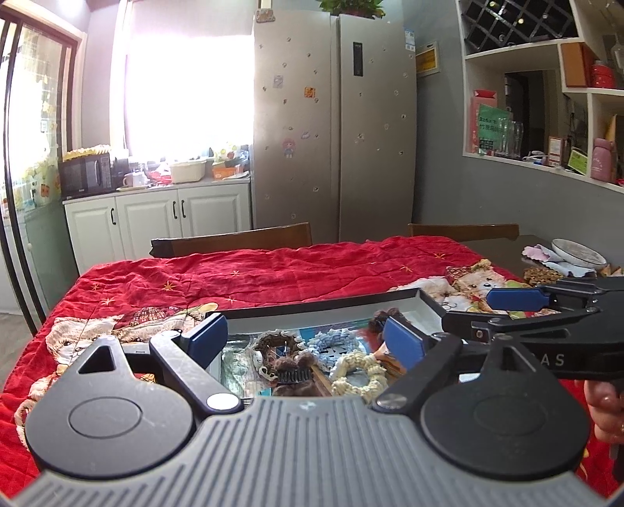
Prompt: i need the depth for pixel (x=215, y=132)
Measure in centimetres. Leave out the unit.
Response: 198.1

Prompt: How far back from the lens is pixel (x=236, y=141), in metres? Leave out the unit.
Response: 1.920

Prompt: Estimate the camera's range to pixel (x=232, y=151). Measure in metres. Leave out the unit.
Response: 1.834

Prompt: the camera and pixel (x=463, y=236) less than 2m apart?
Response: yep

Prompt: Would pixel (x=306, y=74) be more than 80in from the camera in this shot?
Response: nope

